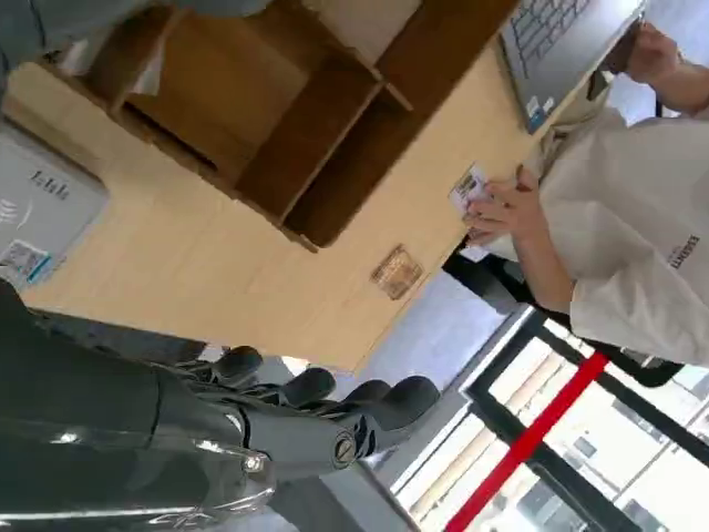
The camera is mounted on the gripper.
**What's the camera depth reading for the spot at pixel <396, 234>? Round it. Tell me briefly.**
Roughly 58 centimetres from the viewpoint.

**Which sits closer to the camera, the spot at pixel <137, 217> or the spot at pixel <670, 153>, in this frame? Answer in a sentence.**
The spot at pixel <137, 217> is in front.

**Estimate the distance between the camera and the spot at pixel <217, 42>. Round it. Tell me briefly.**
Close to 26 centimetres.

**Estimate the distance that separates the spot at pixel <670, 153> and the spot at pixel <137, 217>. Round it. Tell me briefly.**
Looks like 92 centimetres.

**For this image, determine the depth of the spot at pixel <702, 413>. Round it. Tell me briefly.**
About 293 centimetres from the camera.

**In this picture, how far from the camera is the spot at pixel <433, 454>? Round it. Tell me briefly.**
Maybe 364 centimetres.

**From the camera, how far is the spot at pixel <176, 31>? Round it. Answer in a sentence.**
Its depth is about 25 centimetres.

